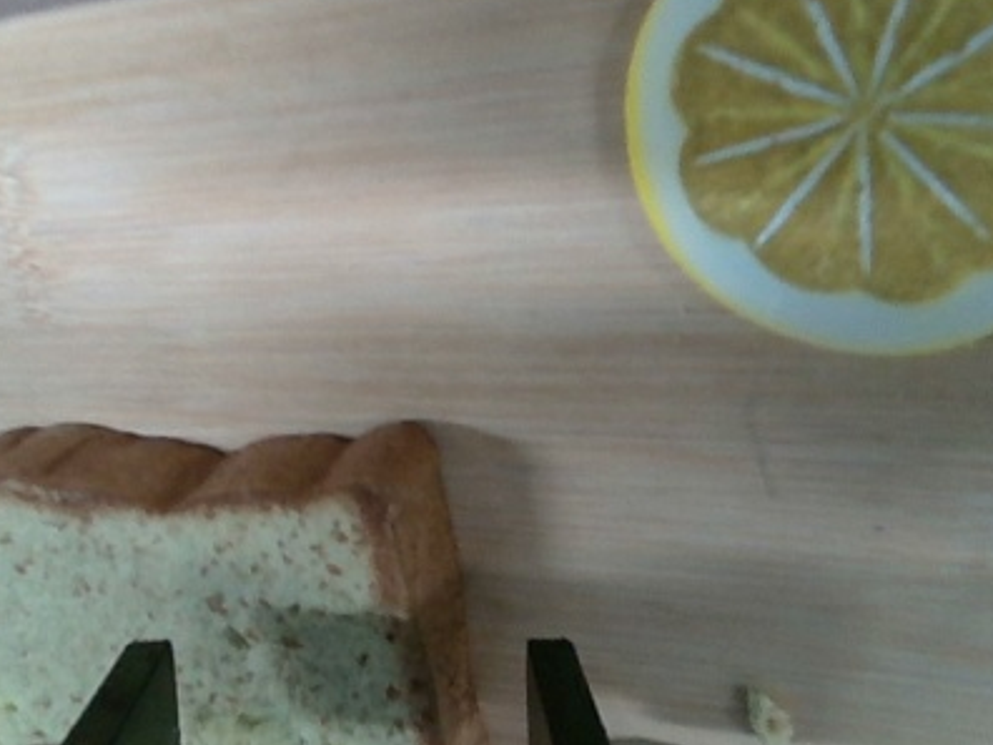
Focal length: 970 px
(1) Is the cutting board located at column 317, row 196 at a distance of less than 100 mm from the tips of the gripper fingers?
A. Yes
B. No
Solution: A. Yes
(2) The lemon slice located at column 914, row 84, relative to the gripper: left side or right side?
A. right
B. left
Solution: A. right
